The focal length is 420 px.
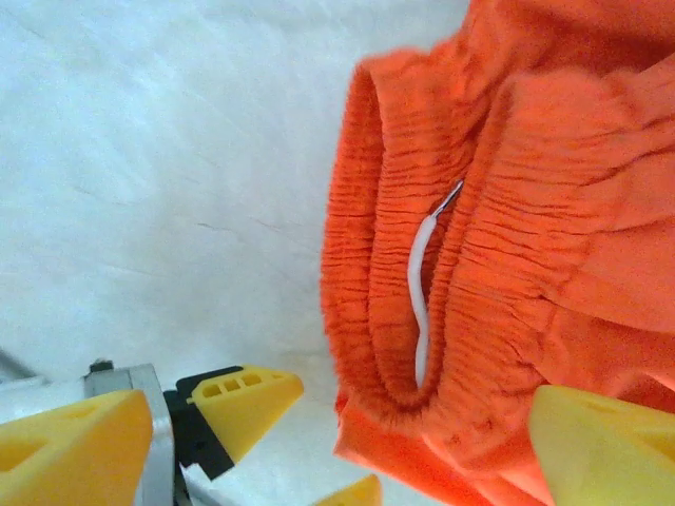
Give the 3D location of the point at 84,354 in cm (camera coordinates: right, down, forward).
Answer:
(-21.9, 8.9, 36.4)

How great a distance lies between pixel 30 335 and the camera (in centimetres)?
39.1

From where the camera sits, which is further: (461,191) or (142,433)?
(461,191)

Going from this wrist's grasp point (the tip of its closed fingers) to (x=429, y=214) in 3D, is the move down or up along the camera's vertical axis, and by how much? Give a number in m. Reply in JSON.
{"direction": "up", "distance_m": 0.052}

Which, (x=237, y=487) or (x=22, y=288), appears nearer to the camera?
(x=237, y=487)

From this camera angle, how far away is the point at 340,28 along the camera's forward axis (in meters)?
0.197

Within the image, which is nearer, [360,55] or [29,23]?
[360,55]

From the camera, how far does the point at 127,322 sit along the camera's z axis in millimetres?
326

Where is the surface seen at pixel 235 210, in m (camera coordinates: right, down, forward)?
(-0.059, -0.027, 0.253)

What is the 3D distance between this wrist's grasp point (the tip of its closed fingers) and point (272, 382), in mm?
156

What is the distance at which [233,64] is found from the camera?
0.225 meters

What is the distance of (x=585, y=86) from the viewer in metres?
0.126

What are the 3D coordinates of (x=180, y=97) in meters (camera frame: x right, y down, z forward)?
(-0.090, -0.093, 0.244)

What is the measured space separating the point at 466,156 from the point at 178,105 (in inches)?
6.85

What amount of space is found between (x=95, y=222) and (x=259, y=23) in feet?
0.637

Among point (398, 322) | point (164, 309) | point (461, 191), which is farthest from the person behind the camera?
point (164, 309)

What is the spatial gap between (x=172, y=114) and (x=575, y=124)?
0.710ft

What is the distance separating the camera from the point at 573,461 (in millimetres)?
78

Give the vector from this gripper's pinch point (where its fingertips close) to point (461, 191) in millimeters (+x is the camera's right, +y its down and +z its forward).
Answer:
(50, -60, 72)

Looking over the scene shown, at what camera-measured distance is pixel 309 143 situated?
0.221 meters

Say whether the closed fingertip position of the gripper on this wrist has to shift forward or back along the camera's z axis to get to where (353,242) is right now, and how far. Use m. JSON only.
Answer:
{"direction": "forward", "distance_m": 0.097}

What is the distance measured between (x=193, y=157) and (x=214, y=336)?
0.406ft

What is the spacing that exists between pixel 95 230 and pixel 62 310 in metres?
0.099

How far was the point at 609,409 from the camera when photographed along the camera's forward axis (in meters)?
0.077

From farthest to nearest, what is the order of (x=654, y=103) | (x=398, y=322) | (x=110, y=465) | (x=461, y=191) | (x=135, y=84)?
(x=135, y=84)
(x=398, y=322)
(x=461, y=191)
(x=654, y=103)
(x=110, y=465)

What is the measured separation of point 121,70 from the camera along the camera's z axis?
0.256m

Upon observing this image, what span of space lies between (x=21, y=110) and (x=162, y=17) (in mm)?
153
